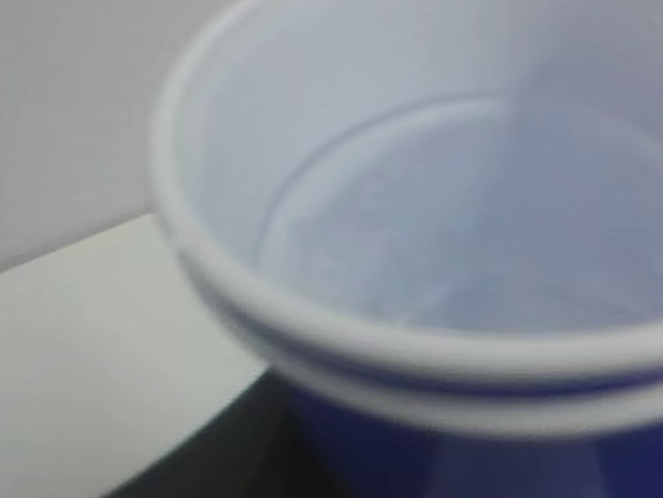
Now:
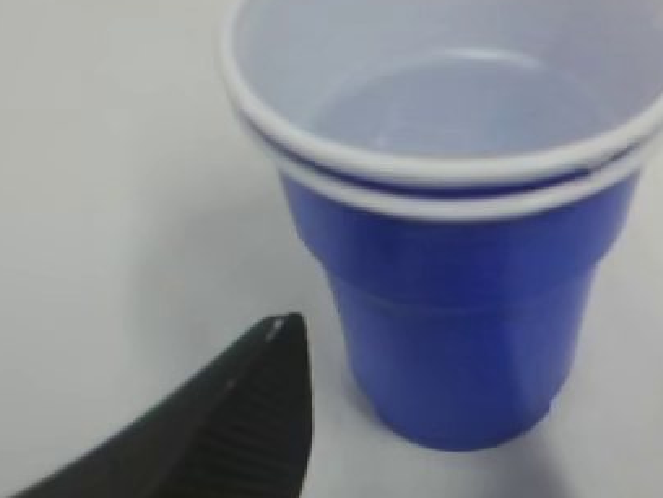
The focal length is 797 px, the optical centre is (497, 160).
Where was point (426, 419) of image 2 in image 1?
out of view
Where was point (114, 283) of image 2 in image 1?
out of view
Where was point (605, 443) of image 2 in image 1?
out of view
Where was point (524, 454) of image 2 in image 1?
out of view
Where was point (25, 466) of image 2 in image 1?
out of view
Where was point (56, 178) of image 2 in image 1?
out of view
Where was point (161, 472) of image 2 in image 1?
on the gripper
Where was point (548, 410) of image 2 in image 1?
out of view
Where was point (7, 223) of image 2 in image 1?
out of view
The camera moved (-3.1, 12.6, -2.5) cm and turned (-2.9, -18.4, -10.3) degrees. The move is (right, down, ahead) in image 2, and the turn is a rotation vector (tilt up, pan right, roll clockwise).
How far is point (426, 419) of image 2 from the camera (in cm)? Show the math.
In image 1: out of view, so can't triangulate
Depth ~ 15.2 cm
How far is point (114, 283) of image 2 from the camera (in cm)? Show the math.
In image 1: out of view, so can't triangulate
Depth ~ 18.8 cm
